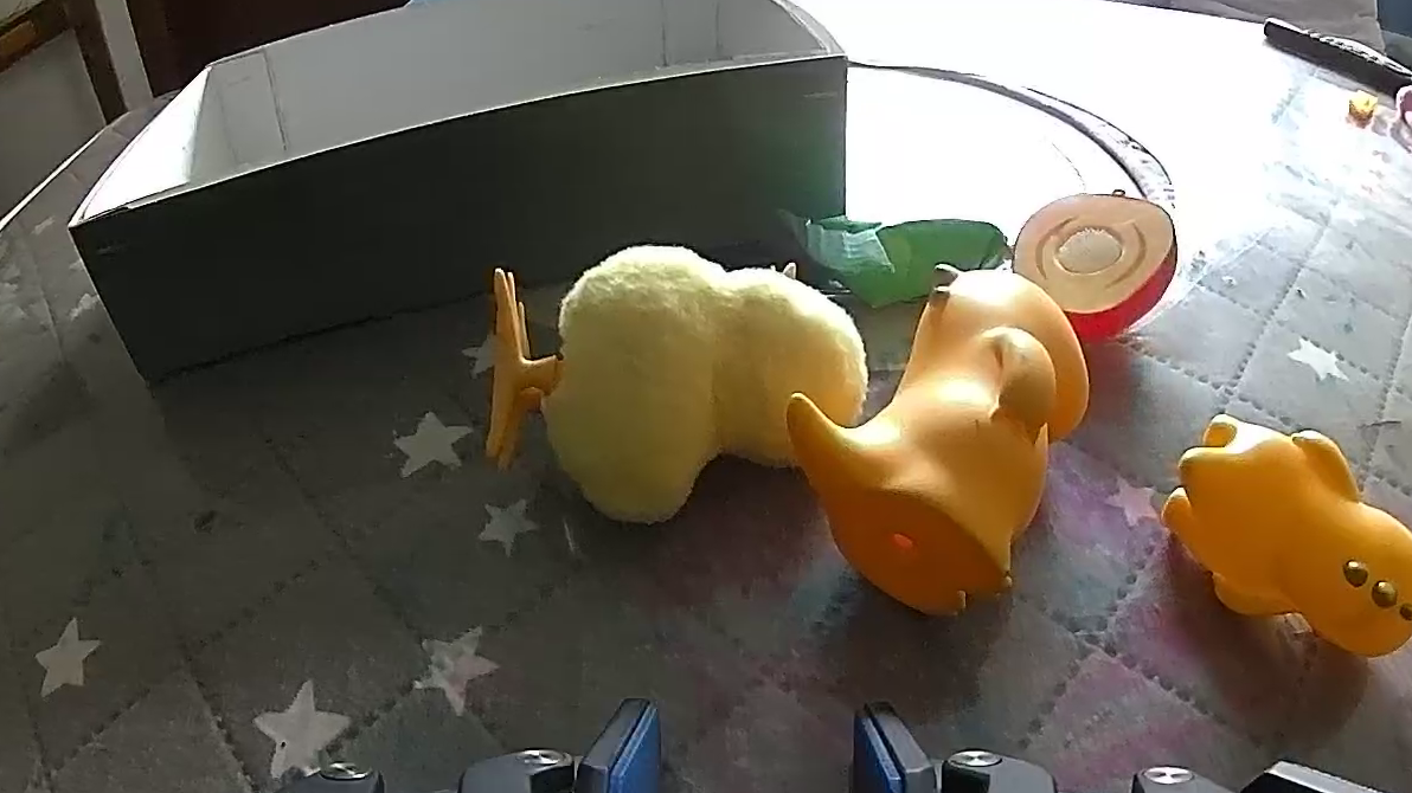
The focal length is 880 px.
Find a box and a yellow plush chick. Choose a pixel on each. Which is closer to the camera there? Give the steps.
Box: pixel (353, 171), depth ≈ 23.9 cm
Yellow plush chick: pixel (682, 363), depth ≈ 19.1 cm
Compare the depths: 19.1 < 23.9
Closer: yellow plush chick
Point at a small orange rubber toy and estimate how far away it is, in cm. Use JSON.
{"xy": [926, 491], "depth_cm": 17.0}
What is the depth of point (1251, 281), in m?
0.293
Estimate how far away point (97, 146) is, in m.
0.517
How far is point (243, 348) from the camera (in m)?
0.274
